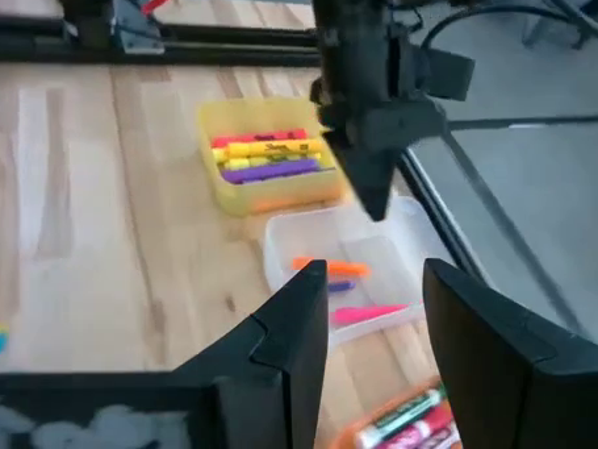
In the pointing direction, the distance still to close between the jaws and the green marker seen at (396, 420) is 20.0cm.
To center the green marker seen at (396, 420) on the tool axis, the gripper moves 3.7cm right and 26.0cm down.
